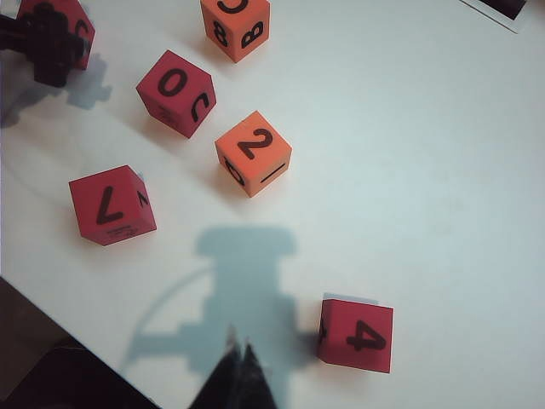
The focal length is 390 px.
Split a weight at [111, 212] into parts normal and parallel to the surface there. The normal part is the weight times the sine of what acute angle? 89°.
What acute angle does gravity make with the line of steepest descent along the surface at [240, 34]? 1°.
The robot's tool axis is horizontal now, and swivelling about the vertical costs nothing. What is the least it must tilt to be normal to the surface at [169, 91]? 88°.
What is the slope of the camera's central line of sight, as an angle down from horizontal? 74°.
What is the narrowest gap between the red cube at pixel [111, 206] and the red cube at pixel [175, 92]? 6.2 cm.
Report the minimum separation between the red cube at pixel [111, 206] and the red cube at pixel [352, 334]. 16.6 cm.
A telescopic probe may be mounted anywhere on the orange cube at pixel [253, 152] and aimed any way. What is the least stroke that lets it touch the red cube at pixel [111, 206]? 7.2 cm.
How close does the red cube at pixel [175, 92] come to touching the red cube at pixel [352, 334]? 20.7 cm.
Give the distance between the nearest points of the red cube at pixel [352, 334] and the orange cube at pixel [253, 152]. 11.6 cm.
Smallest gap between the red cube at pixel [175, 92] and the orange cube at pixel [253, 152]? 4.1 cm.
